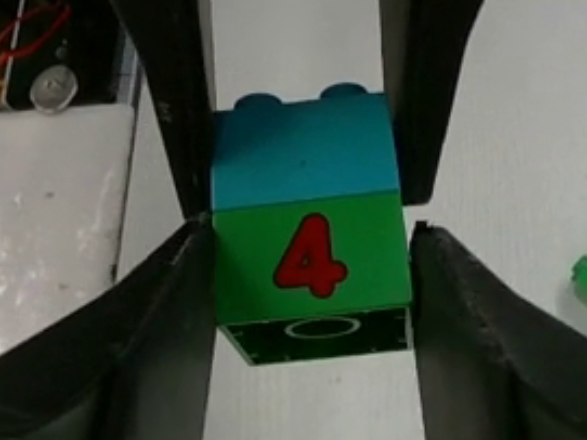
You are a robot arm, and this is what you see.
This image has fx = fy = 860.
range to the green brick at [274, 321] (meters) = 0.14
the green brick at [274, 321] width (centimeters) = 3
